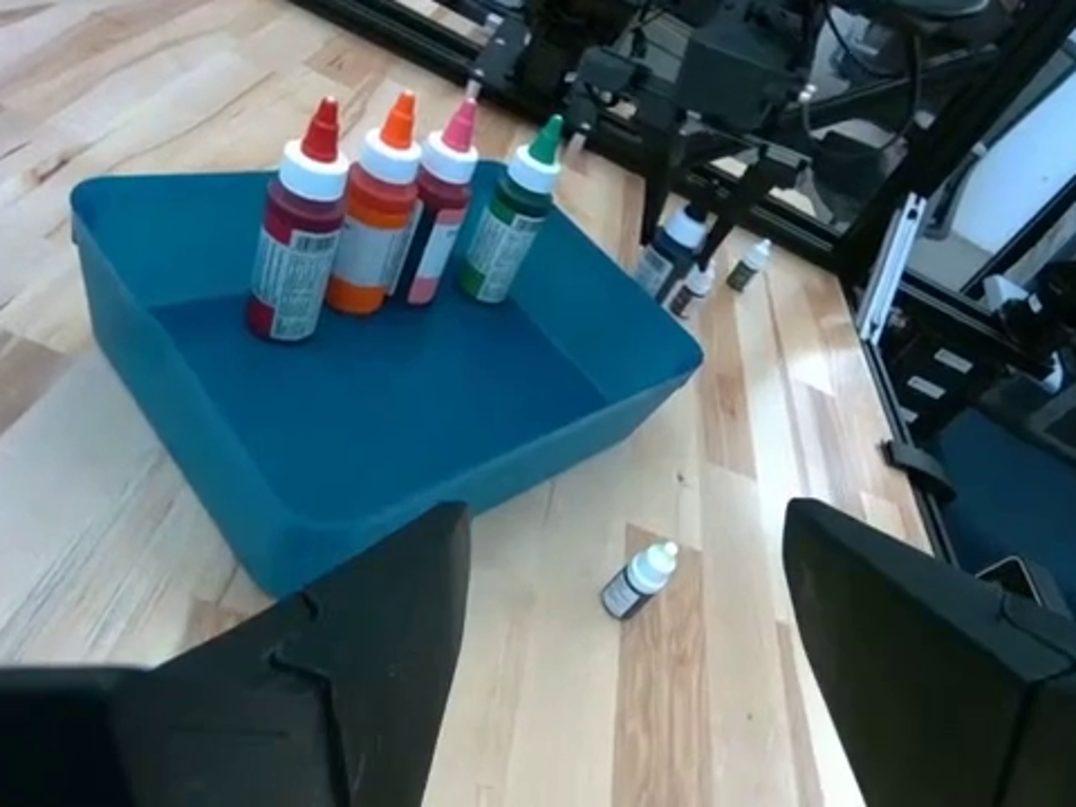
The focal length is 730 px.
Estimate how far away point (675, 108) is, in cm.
41.5
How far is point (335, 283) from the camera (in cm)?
38.5
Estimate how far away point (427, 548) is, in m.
0.088
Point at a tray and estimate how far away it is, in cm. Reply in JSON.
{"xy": [436, 404], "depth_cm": 38.4}
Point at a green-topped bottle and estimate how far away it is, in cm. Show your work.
Pixel: (509, 220)
Edges: (472, 297), (561, 119)
Size in pixels = √((561 - 472)² + (297 - 119)²) = 199 px
Real size ≈ 11.7 cm
Depth = focal length · real size / size in pixels = 730 · 11.7 / 199 = 42.9 cm
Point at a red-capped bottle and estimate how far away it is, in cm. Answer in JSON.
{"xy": [297, 254], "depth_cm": 32.5}
